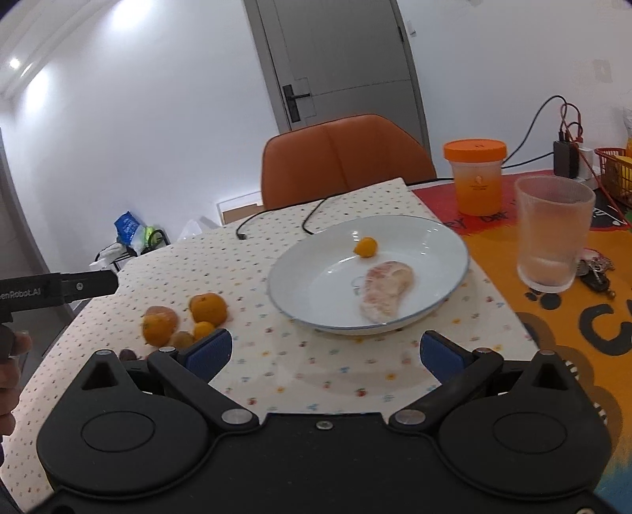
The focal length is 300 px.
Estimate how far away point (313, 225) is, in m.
0.516
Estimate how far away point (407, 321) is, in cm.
21.7
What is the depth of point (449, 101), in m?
1.211
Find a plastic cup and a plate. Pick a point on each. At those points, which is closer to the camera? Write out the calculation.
Plastic cup: at (553, 233), depth ≈ 20.1 cm
Plate: at (316, 285), depth ≈ 33.7 cm
Compare the depths: 20.1 < 33.7
Closer to the camera: plastic cup
